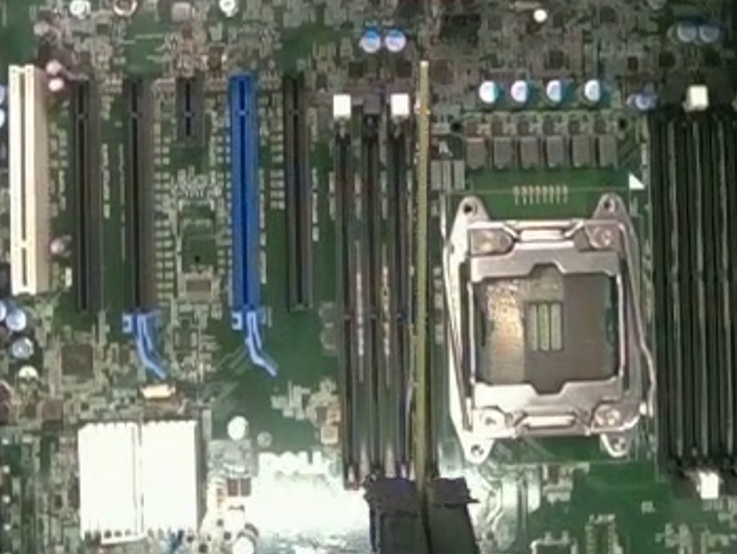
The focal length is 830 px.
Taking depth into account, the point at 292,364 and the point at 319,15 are 13.7 cm apart.
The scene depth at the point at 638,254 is 32.7 cm.
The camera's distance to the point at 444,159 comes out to 32.5 cm.
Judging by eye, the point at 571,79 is 32.3 cm from the camera.
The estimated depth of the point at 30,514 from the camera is 33.2 cm.
